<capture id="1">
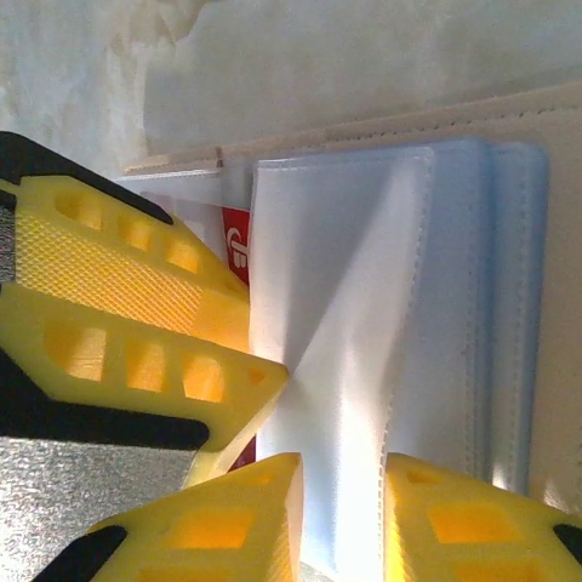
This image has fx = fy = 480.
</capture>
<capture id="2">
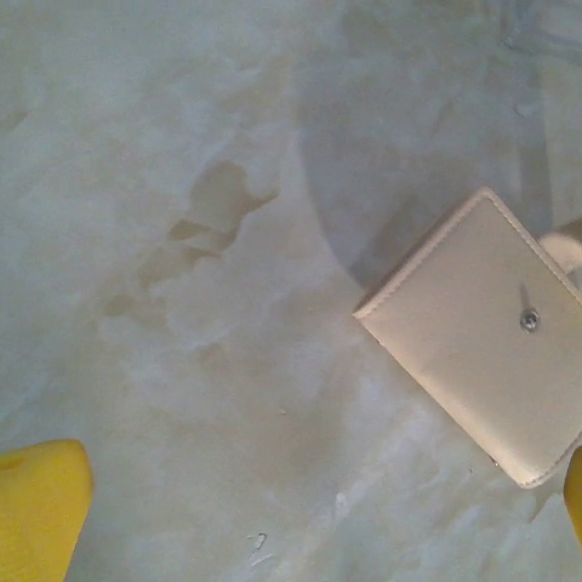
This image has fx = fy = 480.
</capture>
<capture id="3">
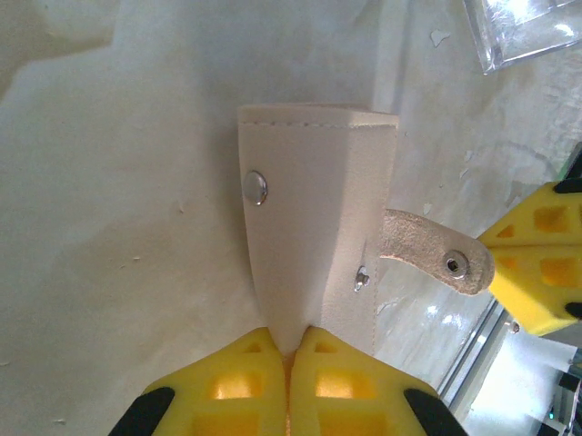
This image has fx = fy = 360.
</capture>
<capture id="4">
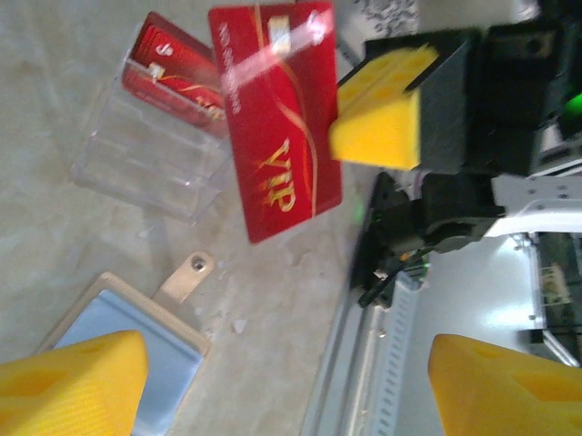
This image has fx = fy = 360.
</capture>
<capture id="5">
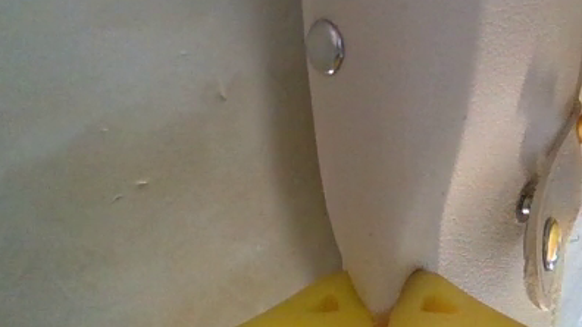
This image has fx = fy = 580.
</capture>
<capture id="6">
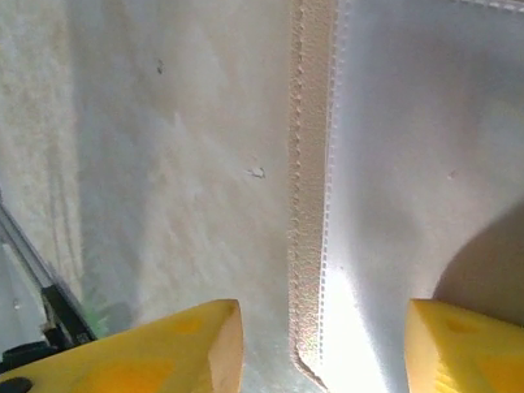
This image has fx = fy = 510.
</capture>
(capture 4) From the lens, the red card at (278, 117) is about 13.9 cm away.
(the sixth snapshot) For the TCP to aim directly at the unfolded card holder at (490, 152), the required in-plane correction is 2.5 cm right and 3.6 cm up.
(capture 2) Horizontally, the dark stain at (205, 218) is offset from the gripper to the left.
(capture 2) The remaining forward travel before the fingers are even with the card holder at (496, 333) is 9.3 cm.
